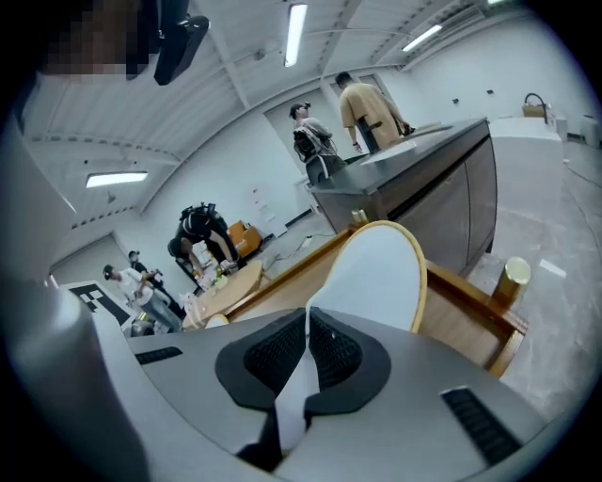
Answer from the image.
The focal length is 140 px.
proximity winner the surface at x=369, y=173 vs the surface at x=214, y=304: the surface at x=369, y=173
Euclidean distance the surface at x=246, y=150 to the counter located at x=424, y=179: 3.3 m
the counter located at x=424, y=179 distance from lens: 0.2 m
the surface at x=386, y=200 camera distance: 0.2 m
